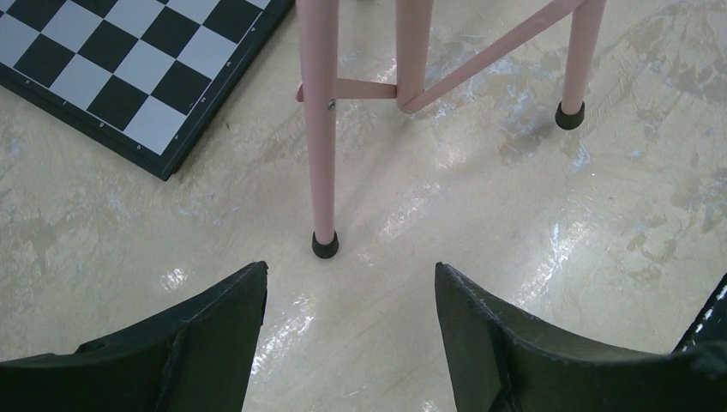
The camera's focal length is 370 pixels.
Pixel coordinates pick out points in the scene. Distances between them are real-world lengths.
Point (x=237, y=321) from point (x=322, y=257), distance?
About 16.9 cm apart.

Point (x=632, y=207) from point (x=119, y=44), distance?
About 43.3 cm apart.

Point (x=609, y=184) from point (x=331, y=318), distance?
About 24.8 cm apart.

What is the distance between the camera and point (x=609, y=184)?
Estimated at 29.8 cm.

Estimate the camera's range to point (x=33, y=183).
Roughly 29.2 cm.

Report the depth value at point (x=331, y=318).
Its depth is about 27.6 cm.

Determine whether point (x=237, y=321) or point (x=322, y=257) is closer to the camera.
It's point (x=237, y=321).

